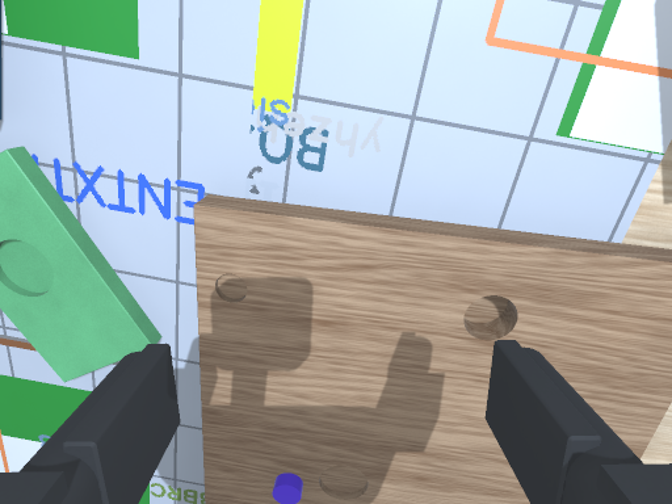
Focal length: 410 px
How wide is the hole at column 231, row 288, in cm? 1.4 cm
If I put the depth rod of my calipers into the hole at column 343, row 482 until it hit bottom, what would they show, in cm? 0.4 cm
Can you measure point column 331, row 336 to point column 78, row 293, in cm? 12.2 cm
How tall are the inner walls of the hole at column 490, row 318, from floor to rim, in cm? 1.4 cm
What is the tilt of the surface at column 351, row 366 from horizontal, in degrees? 0 degrees
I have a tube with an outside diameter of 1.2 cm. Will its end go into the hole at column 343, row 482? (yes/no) yes
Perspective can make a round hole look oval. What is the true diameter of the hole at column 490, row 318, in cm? 2.2 cm
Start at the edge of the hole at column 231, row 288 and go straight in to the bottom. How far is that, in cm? 0.4 cm
